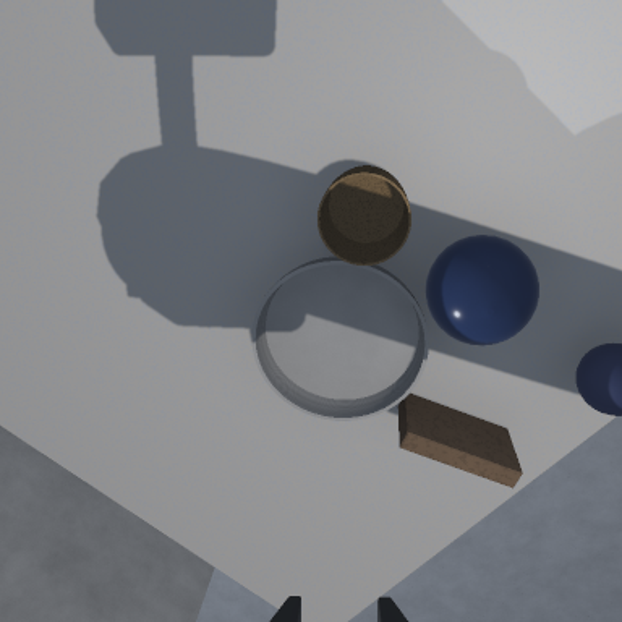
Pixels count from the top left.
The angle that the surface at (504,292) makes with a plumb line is 67°.
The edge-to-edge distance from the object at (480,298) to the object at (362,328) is 0.6 cm.
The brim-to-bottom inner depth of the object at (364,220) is 3.3 cm.
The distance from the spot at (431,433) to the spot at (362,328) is 7.1 cm.
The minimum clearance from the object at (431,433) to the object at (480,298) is 5.6 cm.
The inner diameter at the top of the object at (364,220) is 4.3 cm.
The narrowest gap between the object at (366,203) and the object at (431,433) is 9.5 cm.
